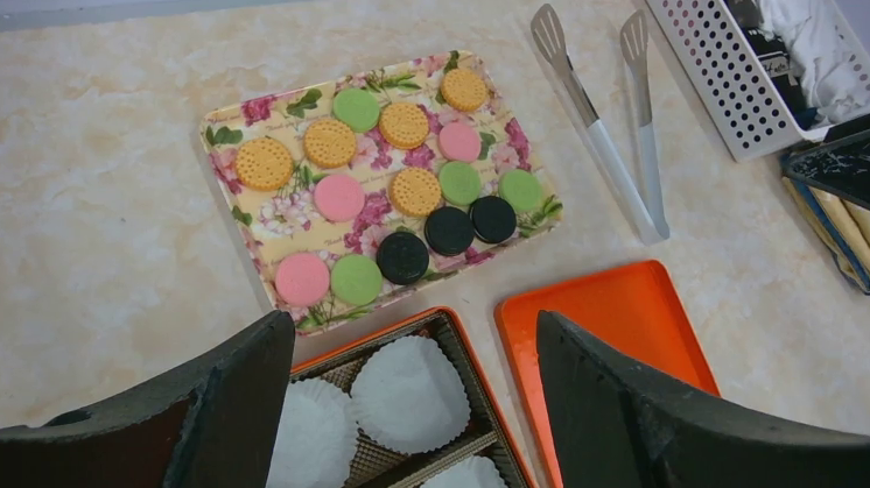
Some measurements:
<question>In a list sorted by decreasing x-coordinate, would an object exactly at the image centre come after or before the orange cookie near [265, 168]?</question>
<answer>before</answer>
<question>If the photo were cut along a vertical line running between the orange cookie near [265, 168] and the black cookie near [402, 253], which piece would hold the orange cookie near [265, 168], the right or left one?</question>
<answer>left</answer>
<question>Suppose another picture is butted against this photo's right edge. Is the floral tray near [282, 226] nearer that shared border than the opposite edge?</question>
<answer>no</answer>
<question>If rows were numbered upward starting from the bottom edge, which of the black cookie near [402, 253] or the orange cookie near [265, 168] would be in a lower-numbered row?</question>
<answer>the black cookie</answer>
<question>If a banner gradually covered the image from the bottom up, which of the black cookie near [402, 253] or the orange cookie near [265, 168] would be hidden first?</question>
<answer>the black cookie</answer>
